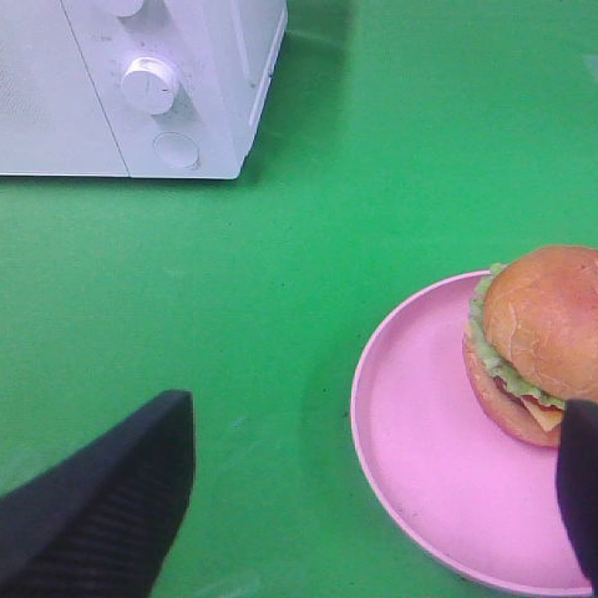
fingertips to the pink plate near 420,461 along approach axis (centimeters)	20.3
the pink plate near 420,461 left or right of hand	right
